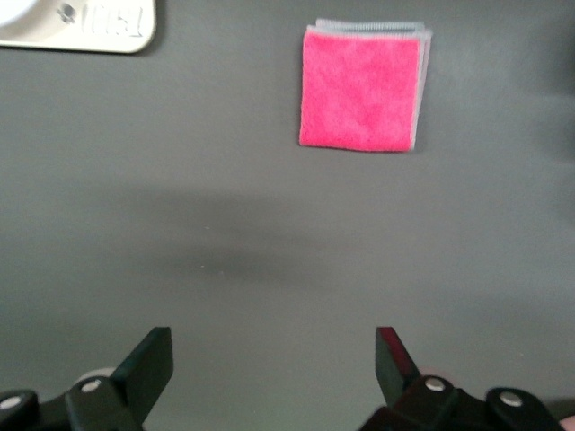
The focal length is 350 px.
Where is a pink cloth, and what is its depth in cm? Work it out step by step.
Location: (364, 80)
Endpoints: (360, 150), (367, 33)
Apparent span = √((367 - 360)² + (150 - 33)²) = 117 px
Actual span ≈ 11.5 cm
Distance from the camera = focal length × actual span / apparent span = 350 × 11.5 / 117 = 34.4 cm
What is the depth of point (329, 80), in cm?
35.8
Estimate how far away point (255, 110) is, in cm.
38.9
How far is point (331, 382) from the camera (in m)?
0.47
